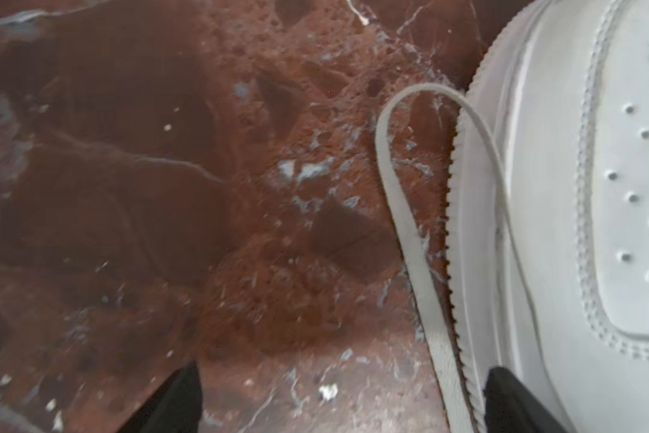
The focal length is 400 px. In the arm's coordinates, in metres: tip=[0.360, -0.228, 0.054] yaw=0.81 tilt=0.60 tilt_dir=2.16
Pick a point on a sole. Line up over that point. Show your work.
Sole: at (476, 225)
Going straight down, the gripper lands at: (317, 337)
Error right in the image ≈ 0.049 m
Error up in the image ≈ 0.036 m
Image right, in the arm's axes = (cos(yaw), sin(yaw)) = (cos(0.81), sin(0.81)) = (0.689, 0.724)
Image up, in the arm's axes = (-sin(yaw), cos(yaw)) = (-0.724, 0.689)
Move = error right × image right + error up × image up = 0.049 × (0.689, 0.724) + 0.036 × (-0.724, 0.689) = (0.008, 0.060) m
New position = tip + move = (0.360, -0.228) + (0.008, 0.060) = (0.368, -0.168) m
Distance to move = √(0.008² + 0.060²) = 0.061 m
Lined up already (within 0.02 m)? 0.061 ≥ 0.02, so no
